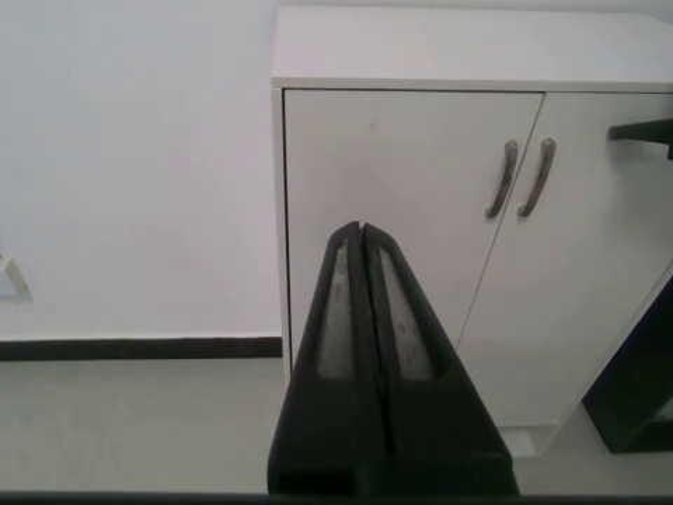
Operator: Depth reading at the spot at column 189, row 407?
Robot: 40.5 inches
Operator: Who's closer to the camera, the spot at column 75, row 77 or the spot at column 557, row 39?
Robot: The spot at column 557, row 39
Operator: What's the camera's distance to the spot at column 21, row 129?
Robot: 28.8 inches
Operator: Which is farther from the spot the photo was taken from, the spot at column 101, row 61 or the spot at column 593, row 131?
Robot: The spot at column 101, row 61
Operator: What's the 3D distance the spot at column 101, row 61 to the spot at column 593, row 131?
Robot: 26.2 inches
Operator: what is distance of the spot at column 525, row 467 to the camera
Robot: 38.8 inches
Operator: Can you measure the spot at column 557, row 39 to the spot at column 21, row 129?
Robot: 31.3 inches
